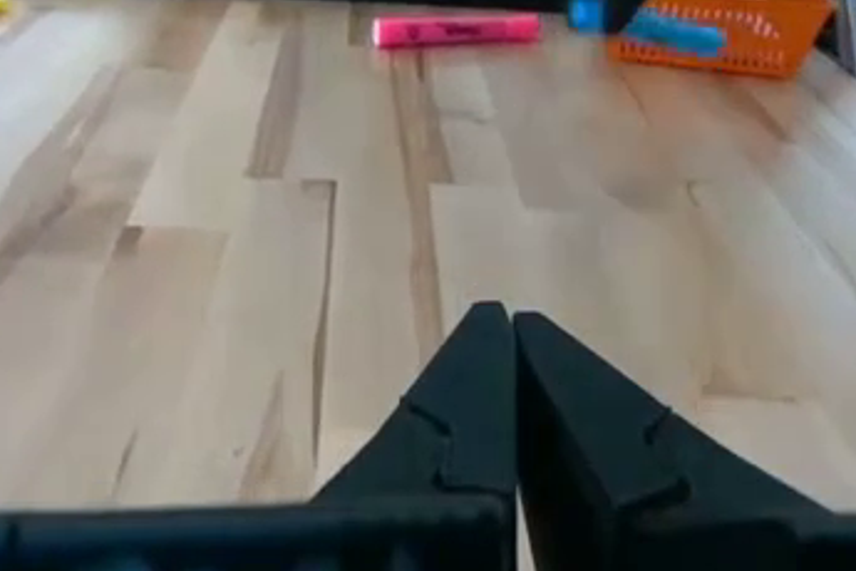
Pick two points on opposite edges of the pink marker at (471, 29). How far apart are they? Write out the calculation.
Real span ≈ 11.7 cm
Endpoints: (373, 34), (539, 26)
Span in the image = sqrt((539 - 373)^2 + (34 - 26)^2) = 166 px
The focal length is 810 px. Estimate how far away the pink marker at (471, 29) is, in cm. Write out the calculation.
Distance = focal length * real span / span in the image = 810 * 11.7 / 166 = 57.1 cm
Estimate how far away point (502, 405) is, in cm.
7.6
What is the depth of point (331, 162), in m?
0.397
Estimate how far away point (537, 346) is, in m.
0.091
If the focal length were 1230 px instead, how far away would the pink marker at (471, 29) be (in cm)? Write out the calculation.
Distance = focal length * real span / span in the image = 1230 * 11.7 / 166 = 86.7 cm
